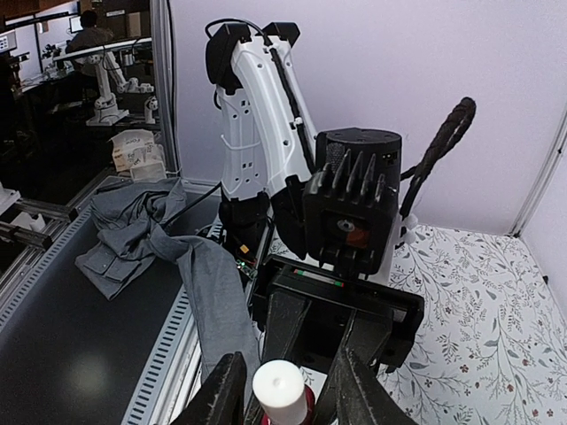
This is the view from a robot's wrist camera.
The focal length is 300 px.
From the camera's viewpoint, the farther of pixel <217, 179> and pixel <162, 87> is pixel <217, 179>.
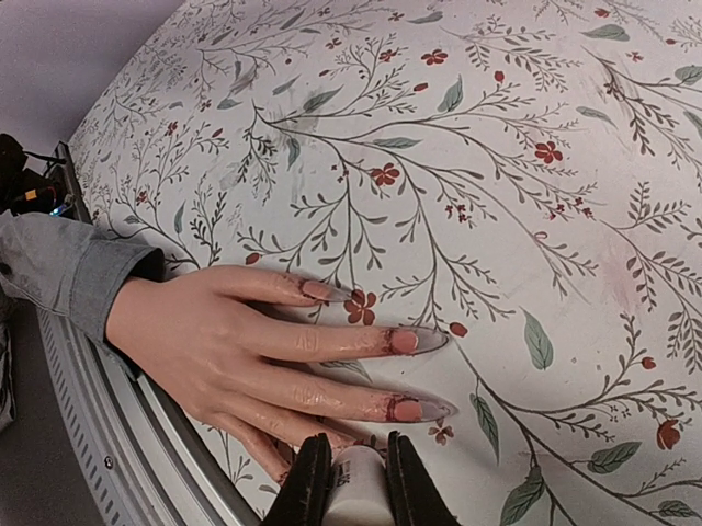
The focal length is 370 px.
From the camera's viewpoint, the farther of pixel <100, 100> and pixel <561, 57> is pixel <100, 100>.
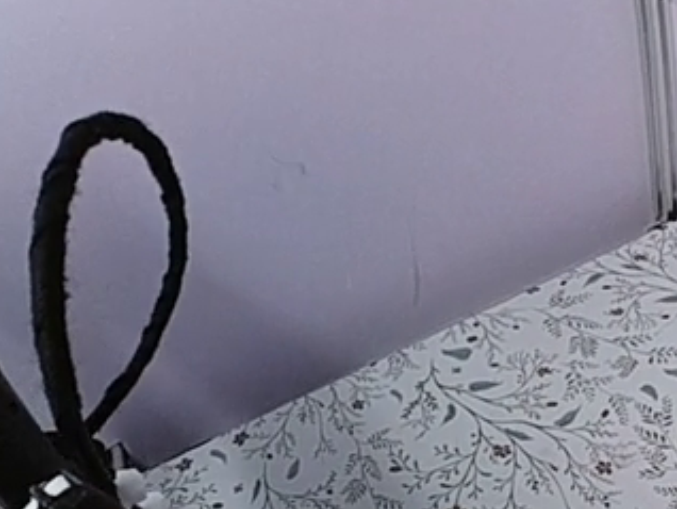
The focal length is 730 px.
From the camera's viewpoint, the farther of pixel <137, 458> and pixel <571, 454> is pixel <137, 458>.
